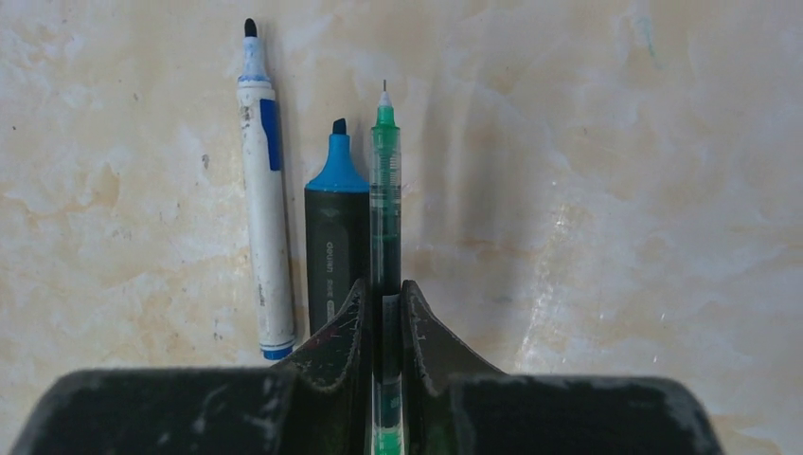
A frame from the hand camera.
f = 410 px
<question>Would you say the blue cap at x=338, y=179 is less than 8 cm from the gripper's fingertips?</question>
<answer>yes</answer>
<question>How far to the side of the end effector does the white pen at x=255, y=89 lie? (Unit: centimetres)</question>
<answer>left: 5.3</answer>
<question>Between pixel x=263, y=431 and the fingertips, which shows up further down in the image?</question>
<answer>pixel x=263, y=431</answer>
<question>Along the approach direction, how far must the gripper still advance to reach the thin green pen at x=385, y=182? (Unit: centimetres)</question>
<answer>1.0</answer>
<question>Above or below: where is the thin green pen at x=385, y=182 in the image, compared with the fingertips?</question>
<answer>above</answer>
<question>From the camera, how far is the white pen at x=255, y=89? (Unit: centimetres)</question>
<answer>15.9</answer>
